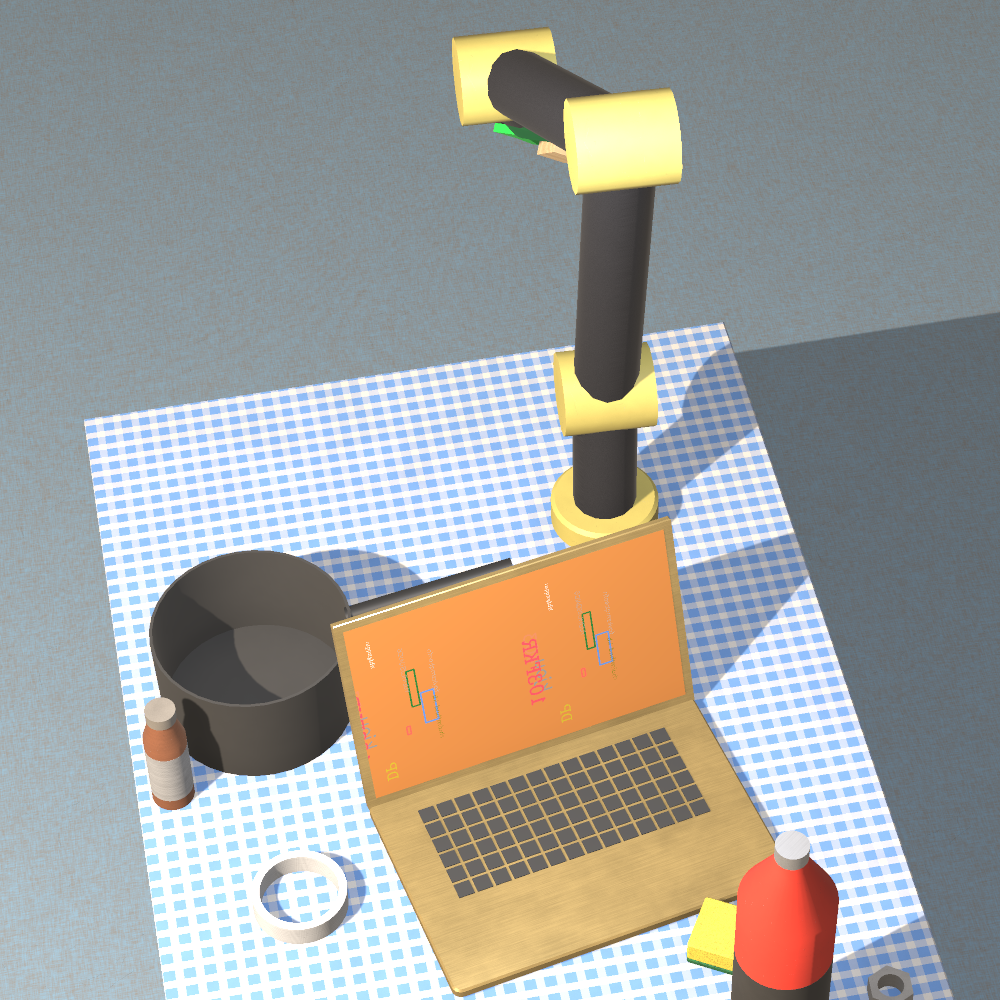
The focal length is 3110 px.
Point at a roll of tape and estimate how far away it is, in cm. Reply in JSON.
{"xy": [298, 865], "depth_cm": 300.4}
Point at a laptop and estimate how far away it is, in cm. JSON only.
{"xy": [545, 758], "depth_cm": 308.1}
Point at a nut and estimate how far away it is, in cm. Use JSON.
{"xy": [892, 980], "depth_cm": 290.2}
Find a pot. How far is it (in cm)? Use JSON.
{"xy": [260, 657], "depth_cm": 318.4}
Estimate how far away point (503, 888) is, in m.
2.978
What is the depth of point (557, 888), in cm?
297.7
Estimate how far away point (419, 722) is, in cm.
302.0
